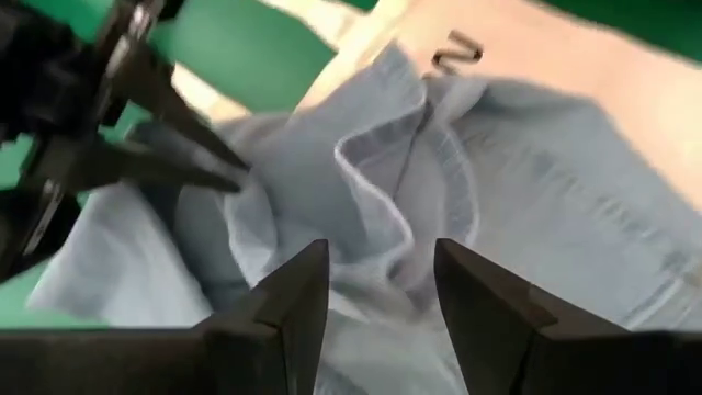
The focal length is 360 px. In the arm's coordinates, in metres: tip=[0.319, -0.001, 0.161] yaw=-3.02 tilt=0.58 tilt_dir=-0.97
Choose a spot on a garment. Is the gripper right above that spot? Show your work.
Garment: pixel (377, 237)
Where the gripper would land: (423, 256)
Offset right in the image ≈ -0.026 m
Offset up in the image ≈ 0.011 m
Image right, in the arm's axes = (cos(yaw), sin(yaw)) = (cos(-3.02), sin(-3.02)) = (-0.993, -0.121)
Image up, in the arm's axes = (-sin(yaw), cos(yaw)) = (0.121, -0.993)
Move = offset right * image right + offset up * image up = -0.026 * (-0.993, -0.121) + 0.011 * (0.121, -0.993) = (0.027, -0.008) m
New position = tip + move = (0.319, -0.001) + (0.027, -0.008) = (0.346, -0.009) m
Length of the move = sqrt(0.027^2 + (-0.008)^2) = 0.028 m
Lined up (within 0.02 m)? 0.028 >= 0.02, so no
